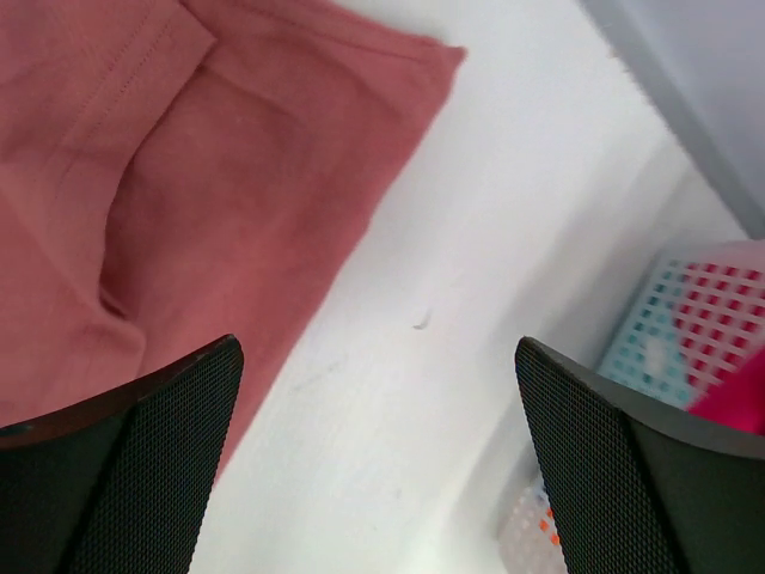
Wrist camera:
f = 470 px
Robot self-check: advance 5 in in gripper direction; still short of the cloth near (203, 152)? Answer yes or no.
no
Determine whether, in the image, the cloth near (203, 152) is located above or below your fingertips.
The cloth near (203, 152) appears above the fingertips in the image.
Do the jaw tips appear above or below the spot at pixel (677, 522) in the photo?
In the photo, the jaw tips are above the spot at pixel (677, 522).
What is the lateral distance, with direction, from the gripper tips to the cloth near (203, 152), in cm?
Probably 7.3 cm left.
